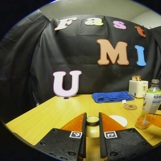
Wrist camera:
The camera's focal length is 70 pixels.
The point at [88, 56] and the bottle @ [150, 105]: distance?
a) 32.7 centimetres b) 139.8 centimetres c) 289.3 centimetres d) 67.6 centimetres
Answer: d
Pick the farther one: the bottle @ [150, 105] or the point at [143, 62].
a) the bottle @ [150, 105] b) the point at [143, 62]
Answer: b
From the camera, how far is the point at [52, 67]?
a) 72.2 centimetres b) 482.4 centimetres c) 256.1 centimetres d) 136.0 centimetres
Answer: a
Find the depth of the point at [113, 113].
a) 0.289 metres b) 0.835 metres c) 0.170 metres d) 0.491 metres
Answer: a
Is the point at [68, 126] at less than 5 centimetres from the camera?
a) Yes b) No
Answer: b
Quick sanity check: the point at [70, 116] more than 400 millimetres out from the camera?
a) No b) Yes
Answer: a
